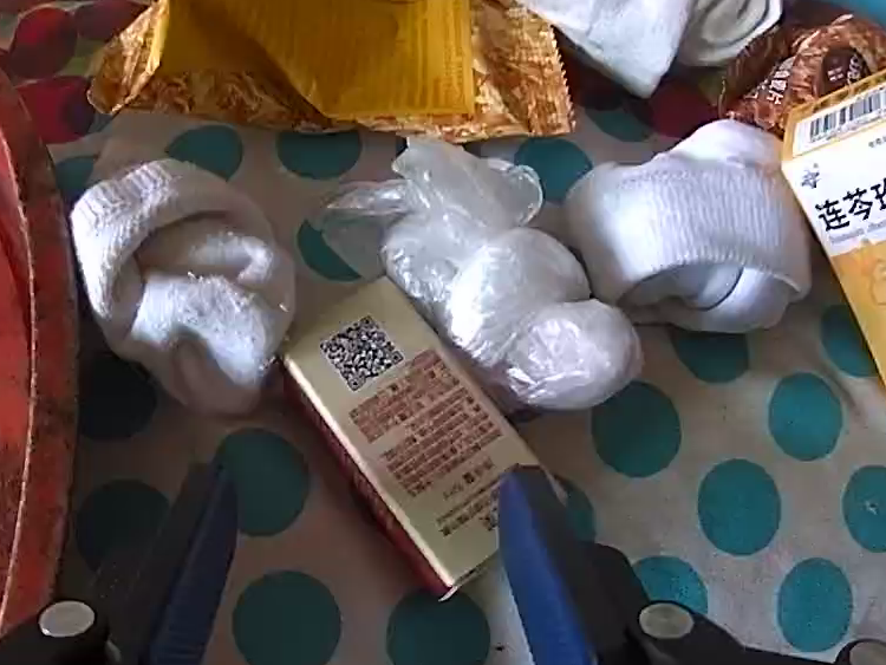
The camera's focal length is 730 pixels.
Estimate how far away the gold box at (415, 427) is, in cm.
14.4
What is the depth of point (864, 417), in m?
0.164
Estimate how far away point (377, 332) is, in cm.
14.7
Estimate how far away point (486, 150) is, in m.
0.204
